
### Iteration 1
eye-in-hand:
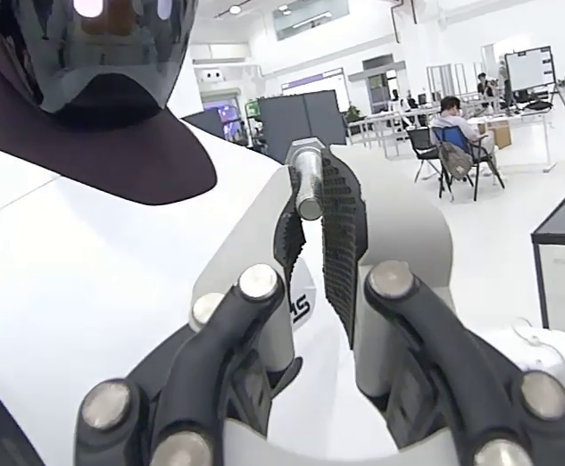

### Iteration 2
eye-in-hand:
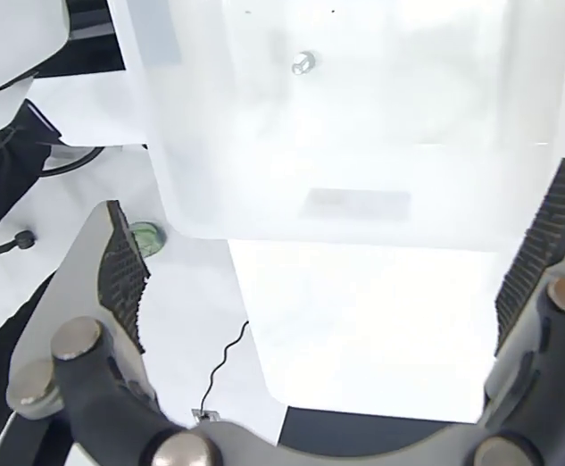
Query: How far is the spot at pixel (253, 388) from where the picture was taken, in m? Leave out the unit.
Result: 1.746
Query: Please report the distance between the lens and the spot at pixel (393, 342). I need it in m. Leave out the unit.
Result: 0.390
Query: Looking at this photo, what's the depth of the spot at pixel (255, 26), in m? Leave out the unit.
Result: 0.259
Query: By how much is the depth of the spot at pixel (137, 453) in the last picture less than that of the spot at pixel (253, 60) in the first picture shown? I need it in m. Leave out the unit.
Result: 6.180
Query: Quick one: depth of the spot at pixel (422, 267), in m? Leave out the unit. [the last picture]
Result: 0.334
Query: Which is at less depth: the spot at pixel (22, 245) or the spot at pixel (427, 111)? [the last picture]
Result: spot at pixel (427, 111)
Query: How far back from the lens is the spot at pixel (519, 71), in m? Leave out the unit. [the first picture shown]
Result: 4.540
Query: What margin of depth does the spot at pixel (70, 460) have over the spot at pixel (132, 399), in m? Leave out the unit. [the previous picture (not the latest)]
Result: 0.166
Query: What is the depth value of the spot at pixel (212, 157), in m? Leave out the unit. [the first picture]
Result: 0.350
